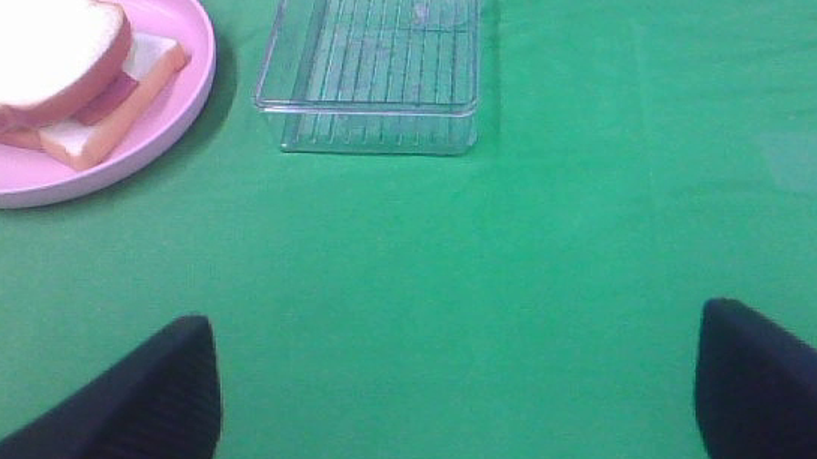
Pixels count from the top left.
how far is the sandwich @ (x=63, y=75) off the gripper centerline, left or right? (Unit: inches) That's 8.4 in to the left.
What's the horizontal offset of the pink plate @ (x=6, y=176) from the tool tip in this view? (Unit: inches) 10.0 in to the left, approximately.
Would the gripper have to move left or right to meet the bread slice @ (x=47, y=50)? Easy: left.
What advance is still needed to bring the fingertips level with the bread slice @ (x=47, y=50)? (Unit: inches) The bread slice @ (x=47, y=50) is 13.8 in ahead.
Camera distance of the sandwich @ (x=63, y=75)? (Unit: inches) Looks like 17.2 in.
